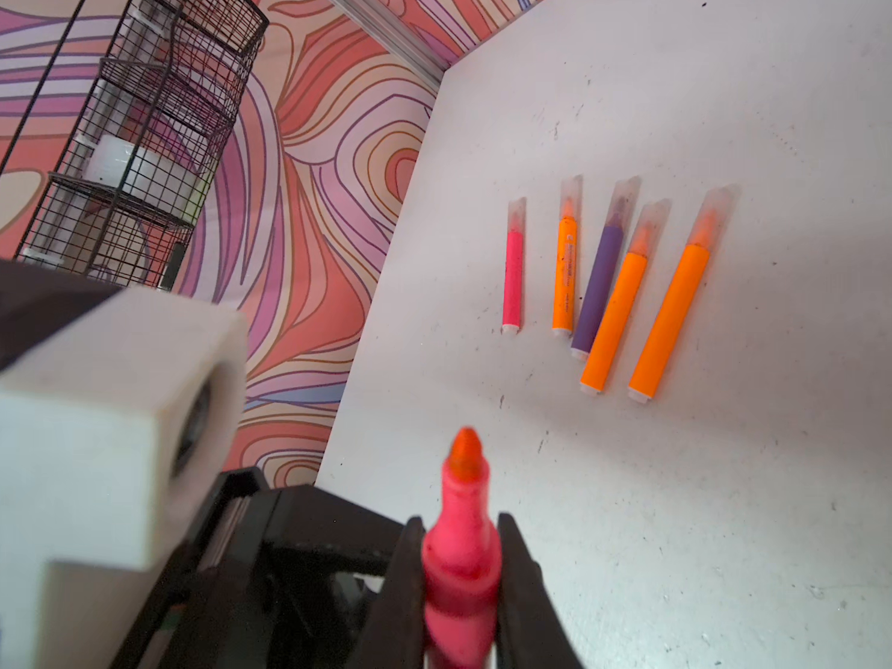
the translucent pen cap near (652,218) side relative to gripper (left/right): right
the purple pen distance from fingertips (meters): 0.243
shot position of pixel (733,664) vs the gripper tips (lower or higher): lower
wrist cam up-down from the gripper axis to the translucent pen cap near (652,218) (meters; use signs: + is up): 0.009
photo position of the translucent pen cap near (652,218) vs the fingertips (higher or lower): higher
